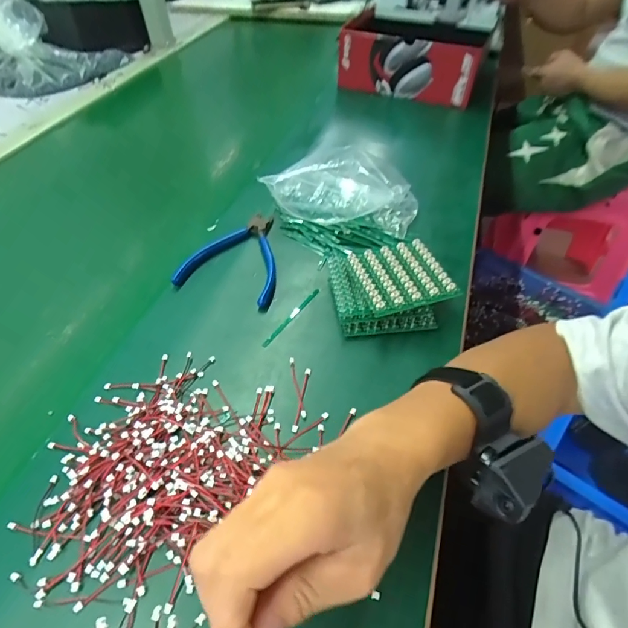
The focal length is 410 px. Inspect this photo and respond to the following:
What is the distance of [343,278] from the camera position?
15.88 inches

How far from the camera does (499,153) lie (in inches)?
40.80

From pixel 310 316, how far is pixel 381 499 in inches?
8.66

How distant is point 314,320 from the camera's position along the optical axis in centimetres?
39.4

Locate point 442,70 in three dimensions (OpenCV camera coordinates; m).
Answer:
(0.222, -0.420, 0.711)

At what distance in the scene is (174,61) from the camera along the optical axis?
1.02 metres

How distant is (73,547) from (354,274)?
30.1 cm

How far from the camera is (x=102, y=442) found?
30.9 centimetres

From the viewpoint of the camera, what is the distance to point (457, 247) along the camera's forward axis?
0.48 meters

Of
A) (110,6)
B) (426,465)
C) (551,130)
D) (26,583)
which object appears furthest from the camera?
(551,130)

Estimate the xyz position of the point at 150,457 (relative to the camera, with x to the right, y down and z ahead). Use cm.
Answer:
(-12.0, 10.5, 30.1)

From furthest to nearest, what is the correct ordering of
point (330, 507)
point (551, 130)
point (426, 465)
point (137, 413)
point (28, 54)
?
1. point (551, 130)
2. point (28, 54)
3. point (137, 413)
4. point (426, 465)
5. point (330, 507)

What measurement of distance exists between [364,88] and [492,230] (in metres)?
0.61

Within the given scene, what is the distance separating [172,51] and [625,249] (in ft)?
4.23

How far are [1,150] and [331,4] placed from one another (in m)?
0.91

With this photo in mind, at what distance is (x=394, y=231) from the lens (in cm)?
48.2

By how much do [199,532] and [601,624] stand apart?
0.32 meters

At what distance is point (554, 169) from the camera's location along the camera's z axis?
1032 mm

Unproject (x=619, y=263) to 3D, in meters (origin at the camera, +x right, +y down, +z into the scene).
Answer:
(0.867, -0.143, 1.171)

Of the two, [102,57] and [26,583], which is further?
[102,57]

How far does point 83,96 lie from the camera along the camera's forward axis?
790 millimetres

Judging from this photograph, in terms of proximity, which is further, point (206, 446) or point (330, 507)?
point (206, 446)

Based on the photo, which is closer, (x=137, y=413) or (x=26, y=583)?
(x=26, y=583)
